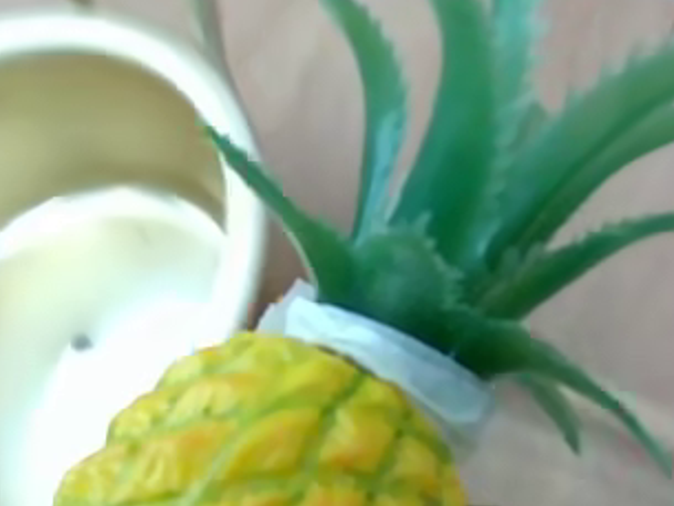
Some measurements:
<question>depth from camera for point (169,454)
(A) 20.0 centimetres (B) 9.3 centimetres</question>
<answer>(B) 9.3 centimetres</answer>
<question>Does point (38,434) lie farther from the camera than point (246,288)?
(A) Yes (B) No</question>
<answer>(A) Yes</answer>
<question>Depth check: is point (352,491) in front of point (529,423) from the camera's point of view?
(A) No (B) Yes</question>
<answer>(B) Yes</answer>
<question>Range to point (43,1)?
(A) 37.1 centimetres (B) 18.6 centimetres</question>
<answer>(A) 37.1 centimetres</answer>
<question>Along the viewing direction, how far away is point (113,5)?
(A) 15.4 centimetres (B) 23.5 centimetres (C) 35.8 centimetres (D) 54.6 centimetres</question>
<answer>(C) 35.8 centimetres</answer>
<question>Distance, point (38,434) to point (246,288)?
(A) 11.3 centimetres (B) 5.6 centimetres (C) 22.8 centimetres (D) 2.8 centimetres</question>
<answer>(A) 11.3 centimetres</answer>
